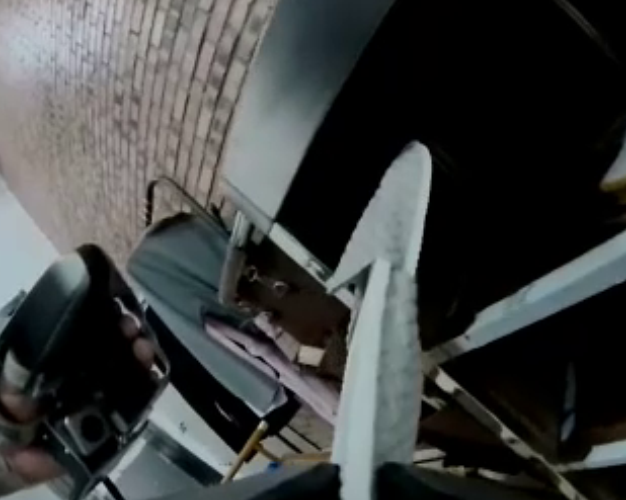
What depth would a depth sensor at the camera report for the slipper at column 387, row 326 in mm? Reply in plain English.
108 mm or so.
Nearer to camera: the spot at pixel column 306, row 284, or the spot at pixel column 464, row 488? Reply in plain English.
The nearer one is the spot at pixel column 464, row 488.
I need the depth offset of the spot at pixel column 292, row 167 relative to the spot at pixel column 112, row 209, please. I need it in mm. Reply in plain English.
-1370 mm.
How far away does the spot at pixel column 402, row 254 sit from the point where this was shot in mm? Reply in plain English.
That's 125 mm.
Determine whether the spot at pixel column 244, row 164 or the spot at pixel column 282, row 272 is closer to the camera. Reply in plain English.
I'd say the spot at pixel column 244, row 164.
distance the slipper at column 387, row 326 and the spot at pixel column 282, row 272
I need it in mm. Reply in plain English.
Straight line: 309 mm.
